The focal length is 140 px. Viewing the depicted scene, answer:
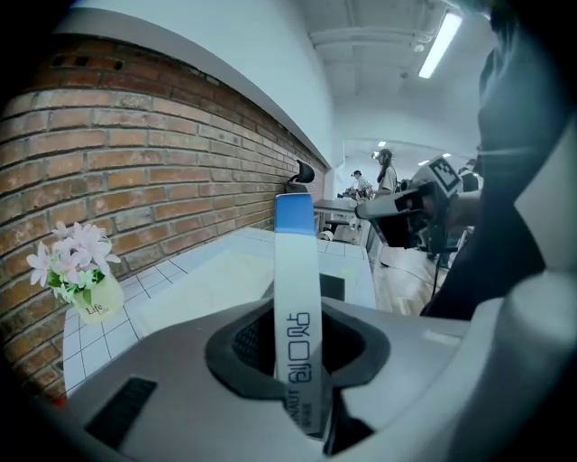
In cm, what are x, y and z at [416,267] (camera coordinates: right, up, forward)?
(193.6, -57.0, 163.4)

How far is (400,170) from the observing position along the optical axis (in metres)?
3.27

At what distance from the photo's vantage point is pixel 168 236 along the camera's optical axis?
1.217ft

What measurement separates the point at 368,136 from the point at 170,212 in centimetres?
329.5

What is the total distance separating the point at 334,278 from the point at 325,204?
1.74 meters

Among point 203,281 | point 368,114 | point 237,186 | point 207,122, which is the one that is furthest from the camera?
point 368,114

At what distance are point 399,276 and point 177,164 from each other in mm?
2307

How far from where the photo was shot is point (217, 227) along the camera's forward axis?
0.57m

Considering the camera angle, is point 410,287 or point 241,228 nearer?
point 241,228

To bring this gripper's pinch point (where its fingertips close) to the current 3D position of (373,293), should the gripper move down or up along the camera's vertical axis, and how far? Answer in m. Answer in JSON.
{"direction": "down", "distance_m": 0.097}

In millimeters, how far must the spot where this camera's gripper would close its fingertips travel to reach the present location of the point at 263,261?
182

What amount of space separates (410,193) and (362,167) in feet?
15.50

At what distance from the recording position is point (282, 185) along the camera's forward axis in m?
1.08

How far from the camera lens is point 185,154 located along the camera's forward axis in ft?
1.22

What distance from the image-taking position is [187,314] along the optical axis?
13.9 centimetres

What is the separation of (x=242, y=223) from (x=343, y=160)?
273.1 cm

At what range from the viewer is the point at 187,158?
1.265 feet

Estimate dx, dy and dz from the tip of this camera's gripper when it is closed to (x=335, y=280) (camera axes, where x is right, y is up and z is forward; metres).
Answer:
(0.080, -0.043, 0.140)

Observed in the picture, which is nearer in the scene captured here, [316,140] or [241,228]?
[241,228]

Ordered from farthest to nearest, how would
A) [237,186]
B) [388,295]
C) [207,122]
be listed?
[388,295] > [237,186] > [207,122]

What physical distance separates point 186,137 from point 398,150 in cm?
491.6

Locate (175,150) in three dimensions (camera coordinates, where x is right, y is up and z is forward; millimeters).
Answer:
(-385, 270, 335)

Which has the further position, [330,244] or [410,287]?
[410,287]

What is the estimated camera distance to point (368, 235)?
185.5cm

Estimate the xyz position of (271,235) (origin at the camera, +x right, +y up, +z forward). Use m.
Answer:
(-0.087, -0.024, 0.620)

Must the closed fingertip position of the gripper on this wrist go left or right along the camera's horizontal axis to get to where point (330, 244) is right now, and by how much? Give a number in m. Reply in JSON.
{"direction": "right", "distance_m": 0.155}

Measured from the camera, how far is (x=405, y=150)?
9.630ft
